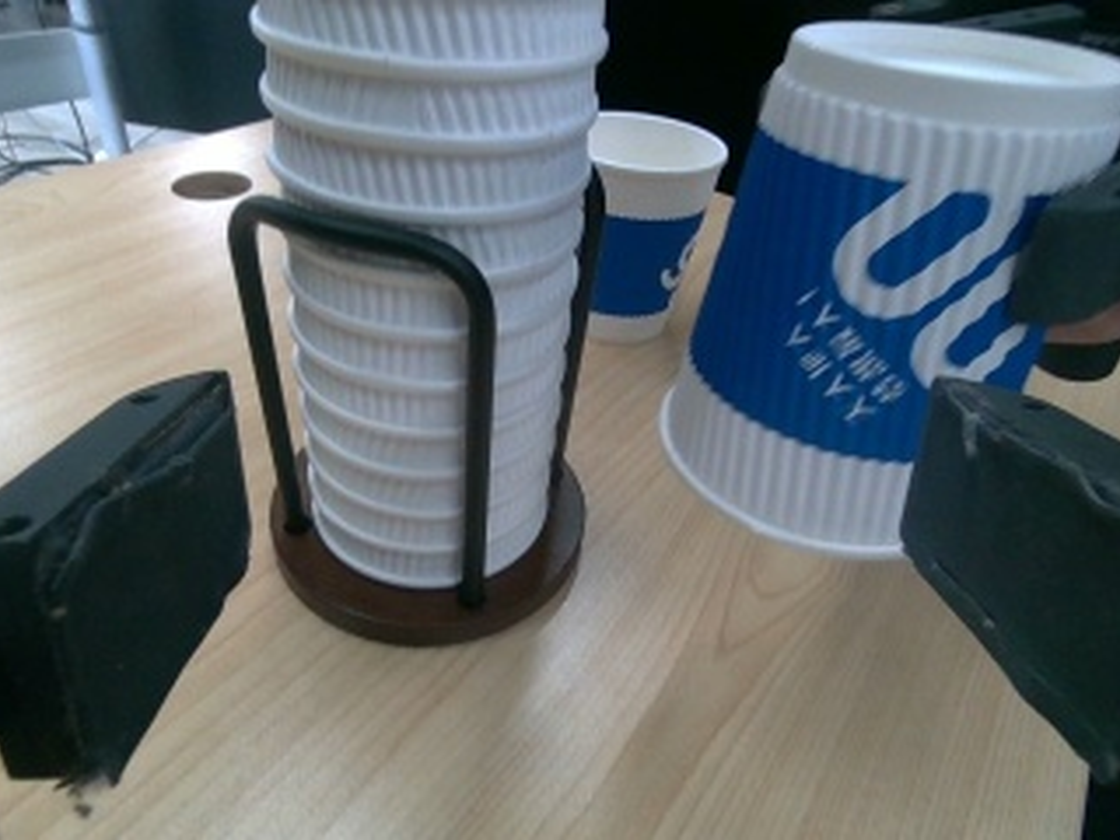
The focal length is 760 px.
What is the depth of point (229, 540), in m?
0.092
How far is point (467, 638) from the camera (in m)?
0.229
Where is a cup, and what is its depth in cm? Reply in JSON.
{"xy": [932, 124], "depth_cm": 11.9}
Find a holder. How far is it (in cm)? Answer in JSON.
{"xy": [386, 614], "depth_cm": 22.4}
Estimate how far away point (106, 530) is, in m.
0.070
